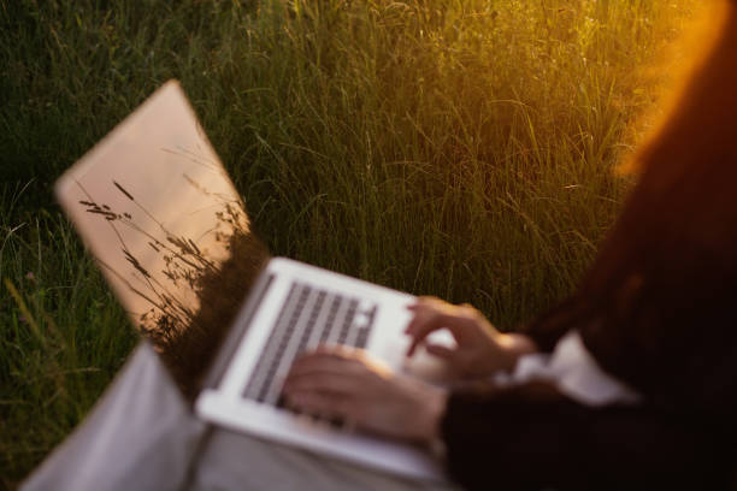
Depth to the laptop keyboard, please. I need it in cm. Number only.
83.7

